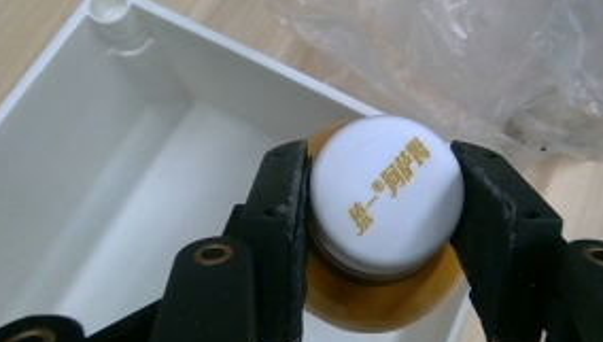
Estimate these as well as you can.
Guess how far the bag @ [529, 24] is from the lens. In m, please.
0.169
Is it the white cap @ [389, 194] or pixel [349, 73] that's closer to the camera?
white cap @ [389, 194]
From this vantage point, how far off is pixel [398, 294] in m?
0.103
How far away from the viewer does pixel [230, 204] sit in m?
0.255
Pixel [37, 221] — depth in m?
0.233
